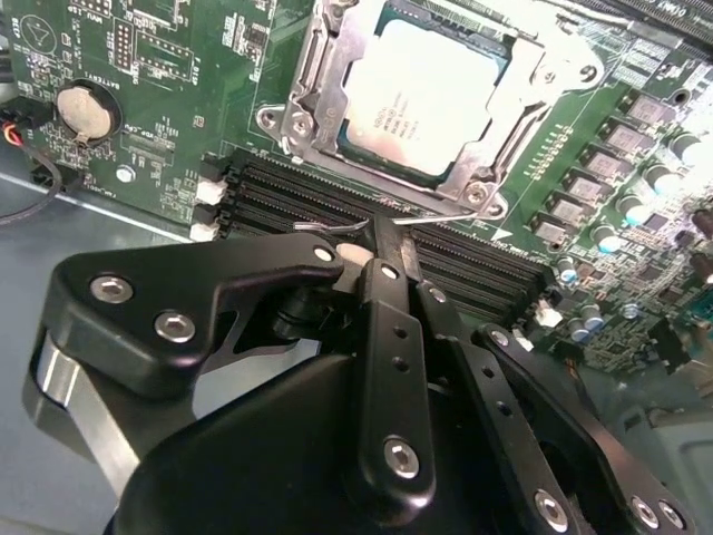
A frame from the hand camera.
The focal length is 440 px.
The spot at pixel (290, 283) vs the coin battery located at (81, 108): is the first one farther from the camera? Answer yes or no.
No.

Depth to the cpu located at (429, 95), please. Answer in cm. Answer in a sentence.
The cpu located at (429, 95) lies at roughly 14.5 cm from the camera.

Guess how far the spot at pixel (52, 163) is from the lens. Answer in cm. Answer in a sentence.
The spot at pixel (52, 163) appears at a camera distance of 17.2 cm.

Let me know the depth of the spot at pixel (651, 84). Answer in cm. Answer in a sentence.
From where the picture was taken, the spot at pixel (651, 84) is about 14.3 cm away.

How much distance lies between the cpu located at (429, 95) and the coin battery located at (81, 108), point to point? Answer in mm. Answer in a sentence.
The straight-line distance between the cpu located at (429, 95) and the coin battery located at (81, 108) is 129 mm.

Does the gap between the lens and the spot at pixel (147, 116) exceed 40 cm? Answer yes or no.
No.

